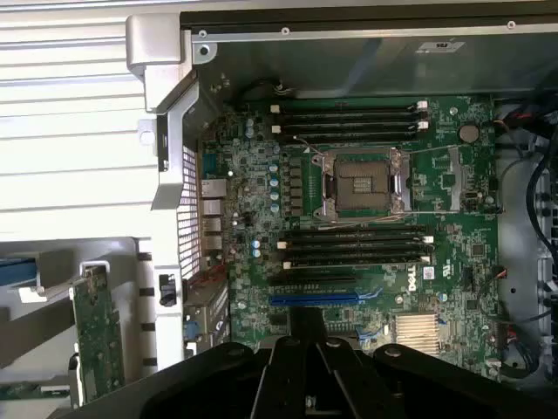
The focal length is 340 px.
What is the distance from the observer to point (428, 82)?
321 millimetres

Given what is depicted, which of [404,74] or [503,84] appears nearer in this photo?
[404,74]

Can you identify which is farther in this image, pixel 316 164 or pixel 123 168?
pixel 123 168

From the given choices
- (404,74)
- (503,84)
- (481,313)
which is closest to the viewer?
(404,74)

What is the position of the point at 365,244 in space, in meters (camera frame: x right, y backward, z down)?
(0.090, -0.354, 0.032)

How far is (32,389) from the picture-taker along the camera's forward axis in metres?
0.36

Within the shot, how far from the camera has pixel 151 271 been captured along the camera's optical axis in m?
0.38

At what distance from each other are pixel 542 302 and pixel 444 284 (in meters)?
0.11

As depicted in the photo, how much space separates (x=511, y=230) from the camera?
14.43 inches

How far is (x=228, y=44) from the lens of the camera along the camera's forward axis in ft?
0.69

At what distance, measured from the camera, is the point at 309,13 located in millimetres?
203

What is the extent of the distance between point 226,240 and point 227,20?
0.21 meters

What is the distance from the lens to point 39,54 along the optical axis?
0.37m

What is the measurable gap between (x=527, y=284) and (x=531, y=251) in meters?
0.04

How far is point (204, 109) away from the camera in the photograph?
9.92 inches

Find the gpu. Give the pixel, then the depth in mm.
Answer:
[97,343], 318 mm

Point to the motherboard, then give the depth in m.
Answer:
[436,175], 0.354 m

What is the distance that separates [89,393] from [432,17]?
397mm

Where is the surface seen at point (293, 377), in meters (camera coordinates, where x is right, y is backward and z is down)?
(0.004, -0.086, 0.041)
